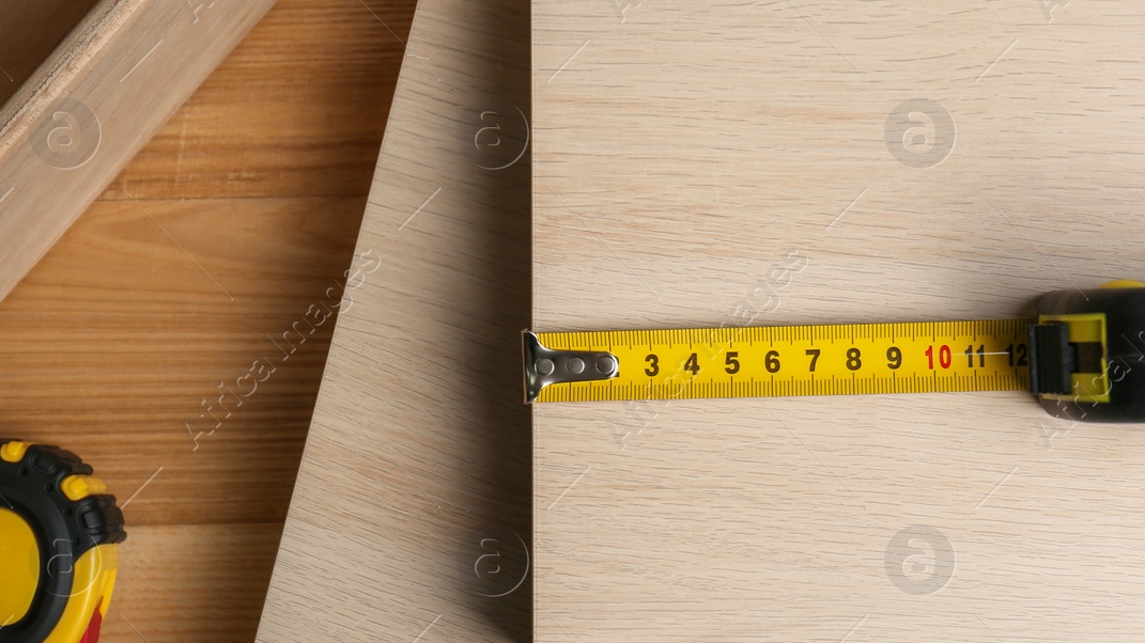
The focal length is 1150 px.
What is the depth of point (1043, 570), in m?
0.287
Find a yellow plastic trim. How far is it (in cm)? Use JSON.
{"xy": [78, 615], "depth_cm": 31.0}
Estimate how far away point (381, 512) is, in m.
0.305
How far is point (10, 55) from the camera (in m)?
0.320
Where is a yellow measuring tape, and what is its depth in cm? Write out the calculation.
Location: (777, 361)
Edges: (527, 367), (1027, 350)
Apparent size = sqrt((1027 - 527)**2 + (367 - 350)**2) = 500 px
True size ~ 12.4 cm
Distance = focal length * true size / apparent size = 1150 * 12.4 / 500 = 28.5 cm
